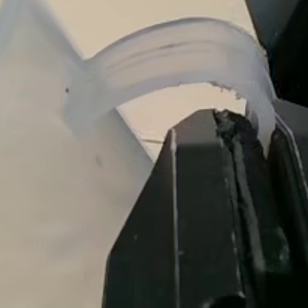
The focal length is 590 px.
Report the point-to-point distance between the surface at (292, 126) and the surface at (171, 213). Use a full sentence. The segment joining the surface at (292, 126) and the surface at (171, 213) has a length of 0.8 inches.
If you measured straight from the surface at (268, 138) to the surface at (272, 198) with a ruler, what would you get? Use a full sentence. From the surface at (268, 138) to the surface at (272, 198) it is 0.4 inches.
What depth does the camera see the surface at (305, 180) at? Use a full sentence. From where the picture was taken, the surface at (305, 180) is about 2.5 inches away.
